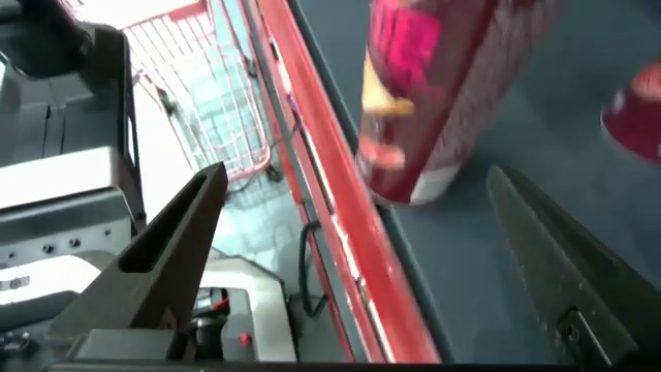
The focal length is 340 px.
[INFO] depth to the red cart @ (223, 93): 1406 millimetres
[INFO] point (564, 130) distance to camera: 248 millimetres
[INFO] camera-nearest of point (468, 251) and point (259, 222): point (468, 251)
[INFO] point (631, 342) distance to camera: 64 millimetres
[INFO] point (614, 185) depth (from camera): 226 millimetres
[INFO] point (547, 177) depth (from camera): 231 millimetres
